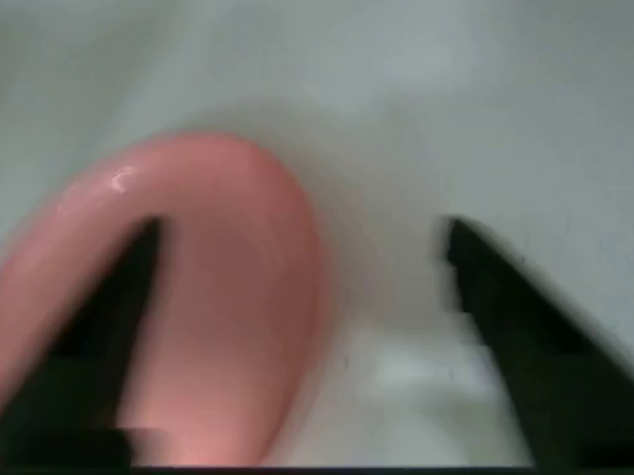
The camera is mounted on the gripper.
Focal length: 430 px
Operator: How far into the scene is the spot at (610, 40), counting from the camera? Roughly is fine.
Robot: 14cm.
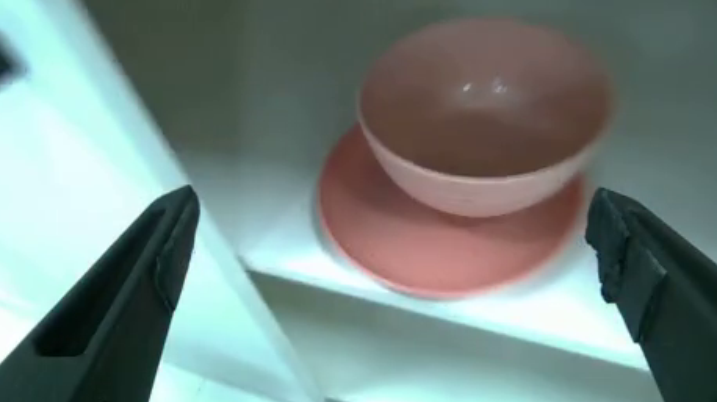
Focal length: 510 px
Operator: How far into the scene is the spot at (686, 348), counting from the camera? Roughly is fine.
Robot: 8cm.
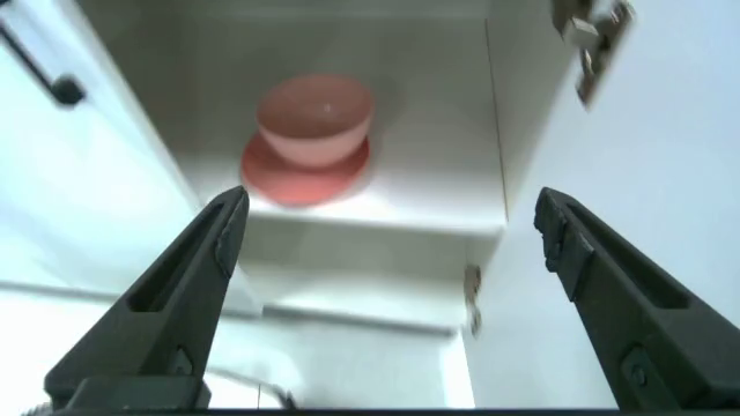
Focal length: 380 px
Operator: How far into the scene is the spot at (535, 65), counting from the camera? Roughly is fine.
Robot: 35cm.
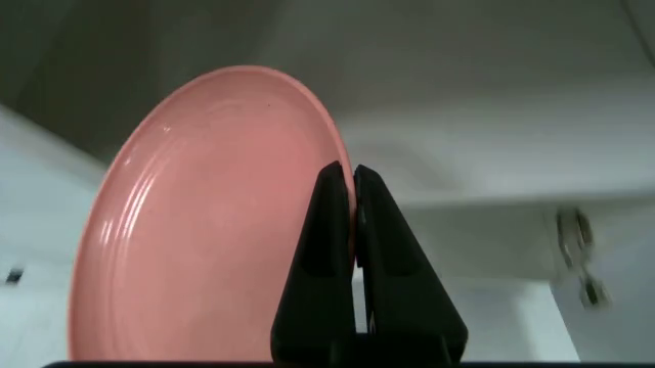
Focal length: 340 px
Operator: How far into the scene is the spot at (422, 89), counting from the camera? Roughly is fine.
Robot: 26cm.
